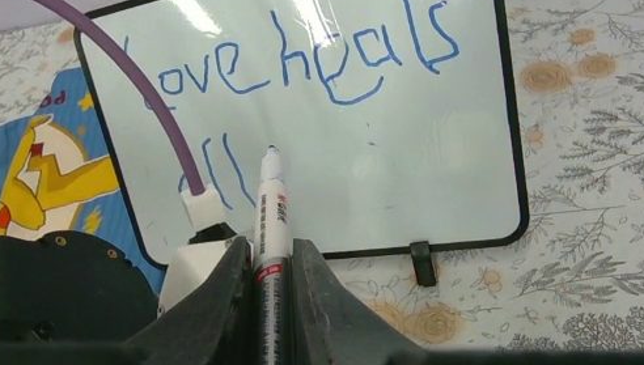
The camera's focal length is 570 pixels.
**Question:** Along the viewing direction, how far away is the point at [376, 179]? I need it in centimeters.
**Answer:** 39.1 cm.

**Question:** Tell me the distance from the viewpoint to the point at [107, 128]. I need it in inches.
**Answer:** 16.9 in.

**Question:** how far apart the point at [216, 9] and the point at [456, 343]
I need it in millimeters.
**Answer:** 276 mm.

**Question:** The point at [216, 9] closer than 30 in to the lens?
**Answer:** Yes.

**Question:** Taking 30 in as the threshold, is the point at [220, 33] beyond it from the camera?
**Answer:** No.

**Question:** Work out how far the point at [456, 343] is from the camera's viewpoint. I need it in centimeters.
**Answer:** 38.5 cm.

